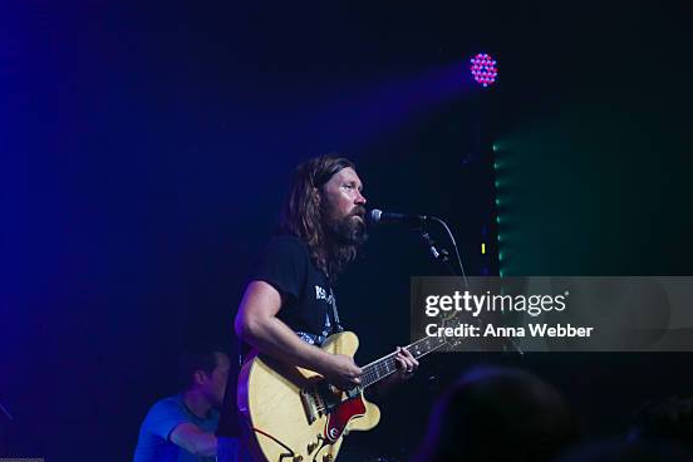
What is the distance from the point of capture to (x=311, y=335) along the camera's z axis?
3188mm

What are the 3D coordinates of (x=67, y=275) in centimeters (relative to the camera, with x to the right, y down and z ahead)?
(-194, 31, 542)

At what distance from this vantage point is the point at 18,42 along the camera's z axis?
17.5 feet

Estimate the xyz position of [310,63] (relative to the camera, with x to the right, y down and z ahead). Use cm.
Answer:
(-28, -132, 616)

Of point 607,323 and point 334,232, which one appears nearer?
point 334,232

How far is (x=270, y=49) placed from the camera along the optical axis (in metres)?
6.04

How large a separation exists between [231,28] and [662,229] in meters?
3.52

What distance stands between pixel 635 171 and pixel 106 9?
13.3 feet

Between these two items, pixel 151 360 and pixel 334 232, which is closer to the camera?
pixel 334 232

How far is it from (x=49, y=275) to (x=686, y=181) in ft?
14.9

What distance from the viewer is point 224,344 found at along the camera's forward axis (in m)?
5.63

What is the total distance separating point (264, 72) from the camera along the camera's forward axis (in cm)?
605

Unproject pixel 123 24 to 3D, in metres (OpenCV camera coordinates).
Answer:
(-1.60, -1.49, 5.61)

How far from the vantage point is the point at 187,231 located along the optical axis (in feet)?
18.9

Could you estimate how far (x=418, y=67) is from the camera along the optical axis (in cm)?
646

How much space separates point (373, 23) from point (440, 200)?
153 centimetres

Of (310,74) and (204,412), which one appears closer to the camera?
(204,412)

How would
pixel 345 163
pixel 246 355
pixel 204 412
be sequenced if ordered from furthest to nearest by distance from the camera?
1. pixel 204 412
2. pixel 345 163
3. pixel 246 355

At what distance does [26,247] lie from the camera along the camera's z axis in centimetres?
533

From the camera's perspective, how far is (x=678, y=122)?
5.71m

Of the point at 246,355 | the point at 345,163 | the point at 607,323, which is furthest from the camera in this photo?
the point at 607,323

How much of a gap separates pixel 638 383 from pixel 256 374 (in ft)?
11.5

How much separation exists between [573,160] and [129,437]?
3.97 metres
